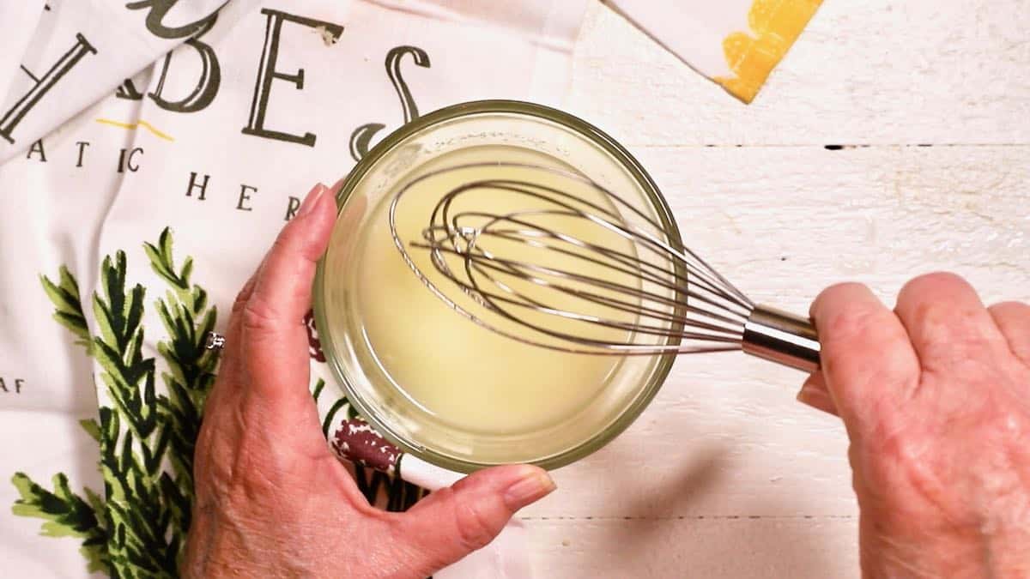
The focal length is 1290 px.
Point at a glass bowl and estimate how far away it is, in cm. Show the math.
Location: (447, 348)
Opposite edges: (447, 107), (490, 462)
Size in pixels = √((490 − 447)² + (462 − 107)²) = 358 px
Actual size ≈ 12.3 cm
Distance from the camera = focal length × actual size / size in pixels = 1290 × 12.3 / 358 = 44.3 cm
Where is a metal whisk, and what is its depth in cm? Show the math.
Location: (587, 271)
Opposite edges: (392, 206), (819, 348)
Size in pixels = √((819 − 392)² + (348 − 206)²) = 450 px
Actual size ≈ 15.2 cm
Distance from the camera = focal length × actual size / size in pixels = 1290 × 15.2 / 450 = 43.6 cm
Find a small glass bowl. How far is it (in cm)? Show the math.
Location: (342, 273)
Opposite edges: (472, 471), (484, 103)
Size in pixels = √((484 − 472)² + (471 − 103)²) = 368 px
Actual size ≈ 12.7 cm
Distance from the camera = focal length × actual size / size in pixels = 1290 × 12.7 / 368 = 44.5 cm
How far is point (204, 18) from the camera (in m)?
0.48
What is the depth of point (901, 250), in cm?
49.7
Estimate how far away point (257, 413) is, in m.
0.43
